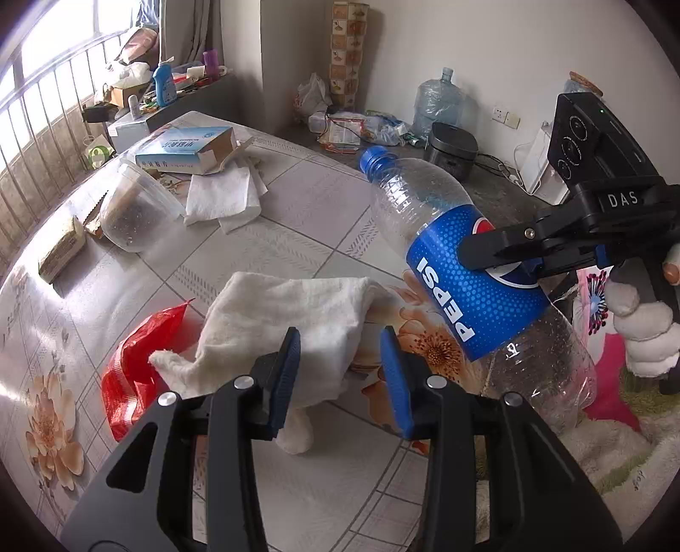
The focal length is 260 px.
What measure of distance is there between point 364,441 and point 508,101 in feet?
5.634

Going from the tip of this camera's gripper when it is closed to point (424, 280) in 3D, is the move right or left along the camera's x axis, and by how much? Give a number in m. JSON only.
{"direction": "right", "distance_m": 0.051}

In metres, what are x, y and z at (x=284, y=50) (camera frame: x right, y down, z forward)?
(-0.305, -1.160, 0.990)

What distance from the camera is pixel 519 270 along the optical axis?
4.87 inches

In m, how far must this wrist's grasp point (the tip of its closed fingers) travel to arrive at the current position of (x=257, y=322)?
0.048

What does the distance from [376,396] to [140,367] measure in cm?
14.2

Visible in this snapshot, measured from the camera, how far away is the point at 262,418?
6.5 centimetres

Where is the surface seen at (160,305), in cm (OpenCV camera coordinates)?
(-13.5, 2.7, 15.9)

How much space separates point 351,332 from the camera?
0.463 feet

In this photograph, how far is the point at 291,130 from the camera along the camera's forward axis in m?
1.337

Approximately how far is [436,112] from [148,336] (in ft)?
4.845

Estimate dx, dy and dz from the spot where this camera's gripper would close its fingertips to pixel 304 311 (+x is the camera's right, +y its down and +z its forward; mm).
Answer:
(-21, -11, 19)

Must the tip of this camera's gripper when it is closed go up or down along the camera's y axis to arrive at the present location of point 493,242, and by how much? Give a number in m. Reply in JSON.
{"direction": "up", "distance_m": 0.049}

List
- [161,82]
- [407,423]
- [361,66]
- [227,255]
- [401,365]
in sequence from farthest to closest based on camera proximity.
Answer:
1. [361,66]
2. [161,82]
3. [227,255]
4. [401,365]
5. [407,423]

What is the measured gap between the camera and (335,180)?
25.4 centimetres

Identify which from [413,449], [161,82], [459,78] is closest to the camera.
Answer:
[413,449]

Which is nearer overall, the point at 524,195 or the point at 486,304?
the point at 486,304

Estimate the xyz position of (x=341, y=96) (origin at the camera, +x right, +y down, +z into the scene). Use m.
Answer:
(-0.005, -1.054, 1.335)

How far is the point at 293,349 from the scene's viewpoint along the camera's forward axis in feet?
0.343

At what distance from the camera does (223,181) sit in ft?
0.773

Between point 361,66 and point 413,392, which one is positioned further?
point 361,66

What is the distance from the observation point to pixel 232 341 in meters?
0.122

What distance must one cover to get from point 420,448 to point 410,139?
1.460m

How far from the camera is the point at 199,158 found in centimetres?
22.7

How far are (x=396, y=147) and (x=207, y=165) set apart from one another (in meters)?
1.239

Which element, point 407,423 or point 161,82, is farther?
point 161,82

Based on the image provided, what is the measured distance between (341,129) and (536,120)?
3.906 feet
